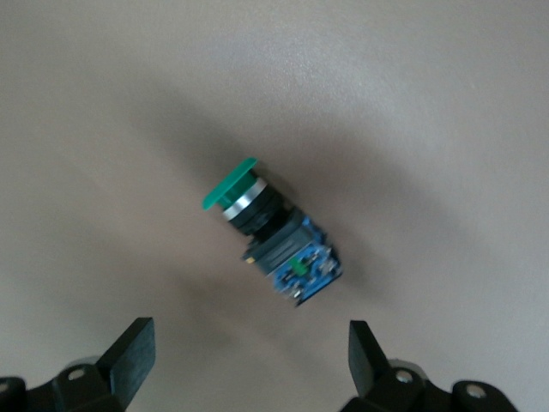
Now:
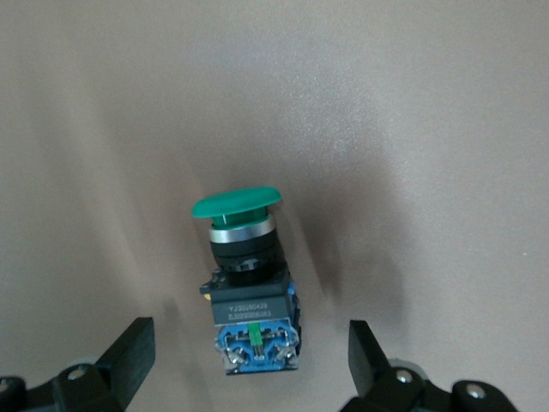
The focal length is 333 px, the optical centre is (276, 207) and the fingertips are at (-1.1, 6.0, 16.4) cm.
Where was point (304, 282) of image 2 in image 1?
[318, 211]
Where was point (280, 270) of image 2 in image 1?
[291, 213]
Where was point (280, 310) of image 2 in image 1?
[302, 239]
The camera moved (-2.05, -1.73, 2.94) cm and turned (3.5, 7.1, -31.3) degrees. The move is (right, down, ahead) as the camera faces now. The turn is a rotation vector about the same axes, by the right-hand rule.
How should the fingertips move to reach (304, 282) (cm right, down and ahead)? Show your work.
Match in image 1: (318, 211)
Lens distortion: small
Corrected for the turn = (318, 211) rotated by (-3.5, -7.1, 31.3) degrees = (265, 241)
Parallax in y = 241 - 282 = -41 px
Pixels from centre = 241 - 207 = 34 px
Depth = (focal length * move down - pixels from centre * move ahead) / parallax = (333 * (-1.73) - 34 * 2.94) / (-41) = (-576.09 - 99.96) / (-41) = -676.05 / (-41) = 16.5 cm
Right of the camera = (x - centre x) * depth / focal length = (304 - 276) * 16.5 / 333 = 1.4 cm
Down from the camera = (y - centre y) * depth / focal length = (282 - 207) * 16.5 / 333 = 3.7 cm
From the fingertips = (right, down, depth) - fingertips = (1.4, 3.7, 16.5) - (-1.1, 6.0, 16.4) = (2.5, -2.3, 0.1) cm
Would closing now pinch that exact spot? no
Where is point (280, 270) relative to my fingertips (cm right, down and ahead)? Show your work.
Match in image 1: (291, 213)
Lens distortion: small
Corrected for the turn = (291, 213) rotated by (-3.5, -7.1, 31.3) degrees = (241, 228)
Parallax in y = 228 - 270 = -42 px
Pixels from centre = 228 - 207 = 21 px
Depth = (focal length * move down - pixels from centre * move ahead) / parallax = (333 * (-1.73) - 21 * 2.94) / (-42) = (-576.09 - 61.74) / (-42) = -637.83 / (-42) = 15.2 cm
Right of the camera = (x - centre x) * depth / focal length = (280 - 276) * 15.2 / 333 = 0.2 cm
Down from the camera = (y - centre y) * depth / focal length = (270 - 207) * 15.2 / 333 = 2.9 cm
From the fingertips = (right, down, depth) - fingertips = (0.2, 2.9, 15.2) - (-1.1, 6.0, 16.4) = (1.3, -3.1, -1.2) cm
Would closing now pinch that exact spot? no
